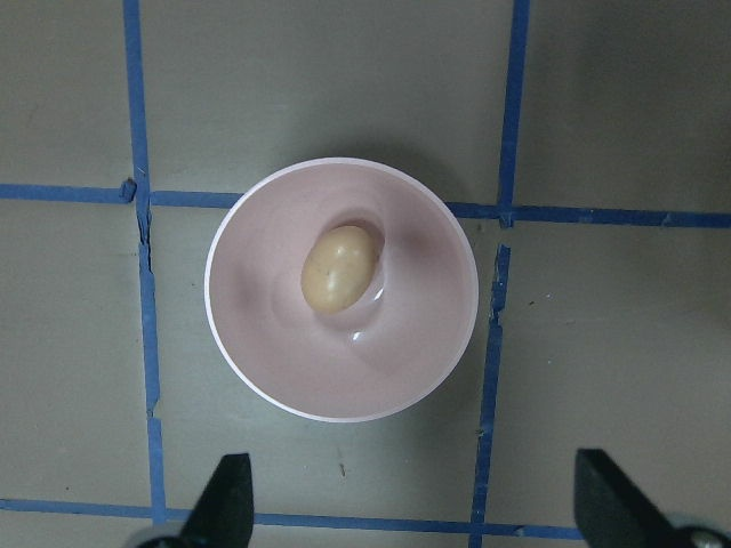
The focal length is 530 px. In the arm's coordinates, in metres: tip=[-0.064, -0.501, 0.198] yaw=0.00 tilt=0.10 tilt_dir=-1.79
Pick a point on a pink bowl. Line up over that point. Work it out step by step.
Pink bowl: pixel (356, 364)
Spot straight below the gripper: (394, 305)
Gap right in the image ≈ -0.024 m
Gap up in the image ≈ -0.034 m
Image right, in the arm's axes = (cos(yaw), sin(yaw)) = (cos(0.00), sin(0.00)) = (1.000, 0.000)
Image up, in the arm's axes = (-sin(yaw), cos(yaw)) = (0.000, 1.000)
Move = gap right * image right + gap up * image up = -0.024 * (1.000, 0.000) + (-0.034) * (0.000, 1.000) = (-0.024, -0.034) m
New position = tip + move = (-0.064, -0.501) + (-0.024, -0.034) = (-0.088, -0.535) m
Length of the move = sqrt((-0.024)^2 + (-0.034)^2) = 0.042 m
Lined up before moving (within 0.02 m)? 0.042 >= 0.02, so no
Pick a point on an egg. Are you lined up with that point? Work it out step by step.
Egg: pixel (338, 267)
Spot straight below the gripper: (394, 305)
Gap right in the image ≈ -0.034 m
Gap up in the image ≈ 0.029 m
Image right, in the arm's axes = (cos(yaw), sin(yaw)) = (cos(0.00), sin(0.00)) = (1.000, 0.000)
Image up, in the arm's axes = (-sin(yaw), cos(yaw)) = (0.000, 1.000)
Move = gap right * image right + gap up * image up = -0.034 * (1.000, 0.000) + 0.029 * (0.000, 1.000) = (-0.034, 0.029) m
New position = tip + move = (-0.064, -0.501) + (-0.034, 0.029) = (-0.098, -0.472) m
Length of the move = sqrt((-0.034)^2 + 0.029^2) = 0.045 m
Lined up (within 0.02 m)? 0.045 >= 0.02, so no
